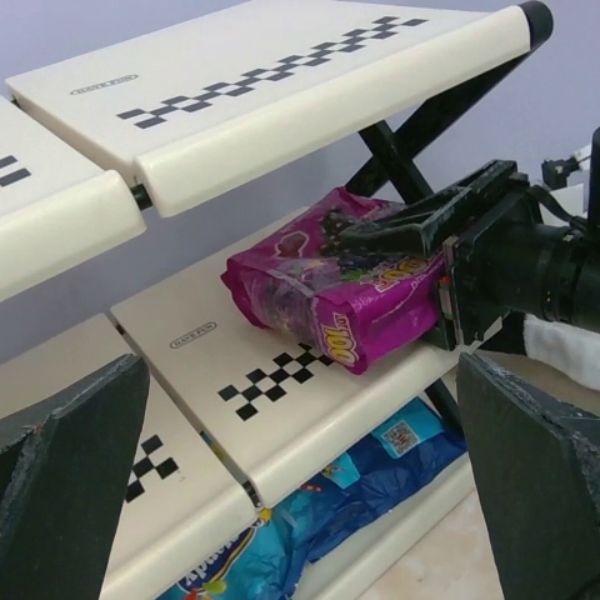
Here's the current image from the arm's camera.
Does the top tier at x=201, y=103 appear somewhere other than right of the photo's centre?

yes

Seen through the front of a slide of this image, which side holds the top tier, right or left?

left

